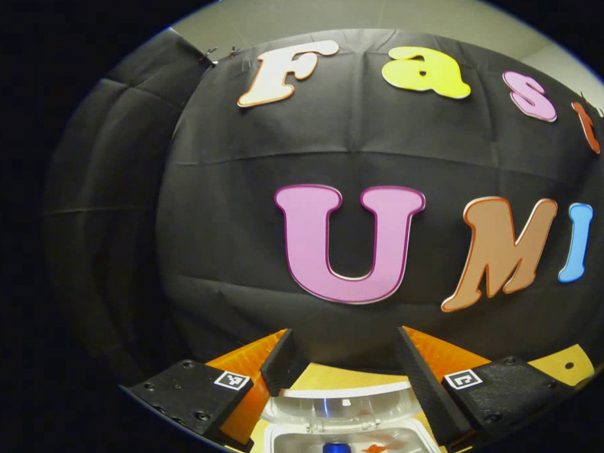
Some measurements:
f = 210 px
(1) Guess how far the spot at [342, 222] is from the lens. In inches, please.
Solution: approximately 16.7 in
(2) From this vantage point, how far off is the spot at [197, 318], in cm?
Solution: approximately 56.3 cm
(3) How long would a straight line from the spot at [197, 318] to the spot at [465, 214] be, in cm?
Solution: approximately 79.8 cm
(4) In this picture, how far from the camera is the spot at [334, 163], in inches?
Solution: approximately 16.1 in
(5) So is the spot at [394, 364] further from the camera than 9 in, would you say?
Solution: yes
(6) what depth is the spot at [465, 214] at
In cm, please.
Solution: approximately 28.2 cm
